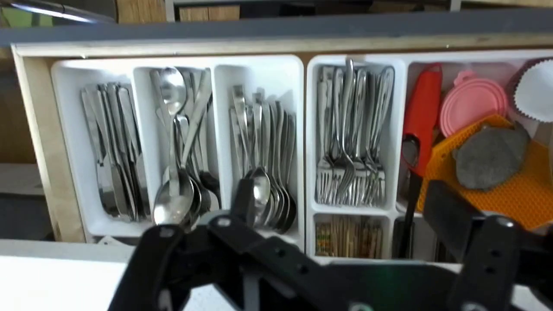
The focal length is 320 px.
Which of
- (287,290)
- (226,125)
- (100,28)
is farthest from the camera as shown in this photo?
(226,125)

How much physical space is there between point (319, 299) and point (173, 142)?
451 mm

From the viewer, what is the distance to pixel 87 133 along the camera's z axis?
1.700 feet

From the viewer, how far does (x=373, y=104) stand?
1.447 feet

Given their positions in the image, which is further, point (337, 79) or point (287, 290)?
point (337, 79)

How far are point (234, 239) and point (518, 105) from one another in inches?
16.68

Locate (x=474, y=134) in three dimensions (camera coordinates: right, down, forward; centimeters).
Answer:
(25.7, -2.8, 41.4)

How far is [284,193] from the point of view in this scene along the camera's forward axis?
1.597 ft

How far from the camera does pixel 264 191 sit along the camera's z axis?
481mm

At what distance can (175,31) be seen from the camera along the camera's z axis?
38.3 centimetres

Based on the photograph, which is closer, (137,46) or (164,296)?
(164,296)

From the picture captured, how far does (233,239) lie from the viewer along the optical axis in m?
0.105

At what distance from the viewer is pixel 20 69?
42.3 centimetres

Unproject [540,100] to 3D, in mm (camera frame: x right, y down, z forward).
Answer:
(316, -67, 381)

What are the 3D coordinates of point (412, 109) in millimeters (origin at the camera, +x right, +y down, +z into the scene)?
(176, -61, 415)

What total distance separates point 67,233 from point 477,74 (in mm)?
640

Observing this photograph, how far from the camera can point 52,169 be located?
0.472 meters

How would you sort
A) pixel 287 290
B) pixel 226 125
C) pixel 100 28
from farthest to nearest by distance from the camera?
pixel 226 125 > pixel 100 28 > pixel 287 290

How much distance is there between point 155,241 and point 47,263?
16.06 inches

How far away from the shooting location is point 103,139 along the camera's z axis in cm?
51.4

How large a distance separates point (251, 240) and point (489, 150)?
43.1cm

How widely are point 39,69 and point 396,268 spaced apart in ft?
1.748

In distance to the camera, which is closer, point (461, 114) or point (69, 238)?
point (461, 114)
